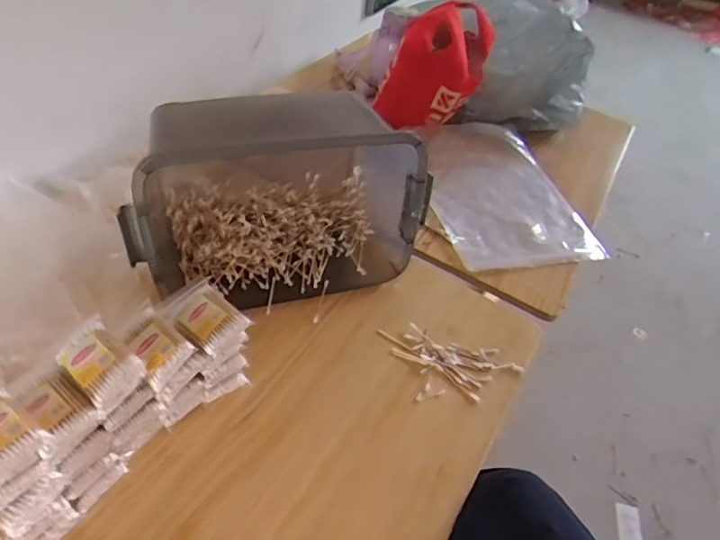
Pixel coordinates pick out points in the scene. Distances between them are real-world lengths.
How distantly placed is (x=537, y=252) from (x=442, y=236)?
0.194 metres

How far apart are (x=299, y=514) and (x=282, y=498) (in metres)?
0.026

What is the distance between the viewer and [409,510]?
0.579 meters

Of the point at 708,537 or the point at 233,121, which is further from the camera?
the point at 708,537

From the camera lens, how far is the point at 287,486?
0.589 metres

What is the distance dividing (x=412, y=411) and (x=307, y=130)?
0.426 m

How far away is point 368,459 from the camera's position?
62.4 cm

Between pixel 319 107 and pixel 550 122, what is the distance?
0.746 metres

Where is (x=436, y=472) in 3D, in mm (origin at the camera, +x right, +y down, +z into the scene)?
(90, 240, 607)

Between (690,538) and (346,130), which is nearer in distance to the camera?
(346,130)

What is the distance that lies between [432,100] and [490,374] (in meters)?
0.630

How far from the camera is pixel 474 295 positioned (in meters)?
0.812

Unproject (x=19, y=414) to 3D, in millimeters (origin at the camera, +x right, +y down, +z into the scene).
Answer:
(-311, 132, 467)

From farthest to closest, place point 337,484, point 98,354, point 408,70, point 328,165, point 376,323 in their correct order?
point 408,70 > point 328,165 > point 376,323 > point 337,484 > point 98,354

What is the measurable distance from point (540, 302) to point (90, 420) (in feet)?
2.211

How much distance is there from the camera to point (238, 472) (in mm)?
583

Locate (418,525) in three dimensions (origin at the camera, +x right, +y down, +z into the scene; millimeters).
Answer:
(65, 282, 566)

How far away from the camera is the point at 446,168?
3.576 ft

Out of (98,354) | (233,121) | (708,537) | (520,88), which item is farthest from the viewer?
(708,537)

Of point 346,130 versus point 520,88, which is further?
point 520,88

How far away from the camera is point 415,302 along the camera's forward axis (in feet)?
2.579

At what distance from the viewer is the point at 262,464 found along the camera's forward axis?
597 mm

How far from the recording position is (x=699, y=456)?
1334 mm
